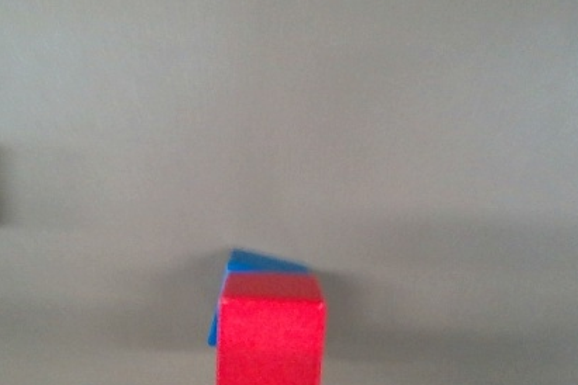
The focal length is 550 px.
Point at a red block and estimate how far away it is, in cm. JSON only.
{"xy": [272, 315], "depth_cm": 26.7}
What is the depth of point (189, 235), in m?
0.352
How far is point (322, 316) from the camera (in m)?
0.268
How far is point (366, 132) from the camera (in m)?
0.340
